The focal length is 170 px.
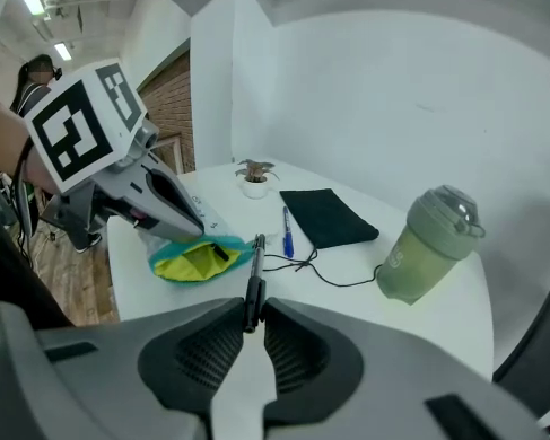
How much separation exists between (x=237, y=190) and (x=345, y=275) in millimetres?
311

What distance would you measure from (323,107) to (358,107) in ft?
0.405

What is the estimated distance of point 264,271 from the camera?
22.9 centimetres

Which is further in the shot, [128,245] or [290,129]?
[290,129]

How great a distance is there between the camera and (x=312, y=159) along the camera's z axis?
0.633m

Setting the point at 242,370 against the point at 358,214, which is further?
the point at 358,214

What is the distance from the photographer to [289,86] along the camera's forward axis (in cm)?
56.1

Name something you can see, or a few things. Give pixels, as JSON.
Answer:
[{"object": "black pen", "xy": [252, 279]}]

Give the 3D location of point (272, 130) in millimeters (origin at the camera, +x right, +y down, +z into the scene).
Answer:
(-5, -398, 701)

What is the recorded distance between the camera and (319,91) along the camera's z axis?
1.657 feet

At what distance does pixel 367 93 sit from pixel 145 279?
688 mm

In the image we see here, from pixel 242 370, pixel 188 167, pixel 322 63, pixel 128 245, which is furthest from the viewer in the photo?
pixel 188 167

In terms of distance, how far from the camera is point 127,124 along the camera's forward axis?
84 millimetres

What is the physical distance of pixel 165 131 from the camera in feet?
5.490

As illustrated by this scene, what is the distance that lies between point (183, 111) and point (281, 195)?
1509 millimetres

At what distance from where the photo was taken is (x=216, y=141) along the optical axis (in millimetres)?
709

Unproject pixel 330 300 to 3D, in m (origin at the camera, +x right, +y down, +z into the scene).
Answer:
(0.071, 0.102, 0.202)

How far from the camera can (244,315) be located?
0.106 m
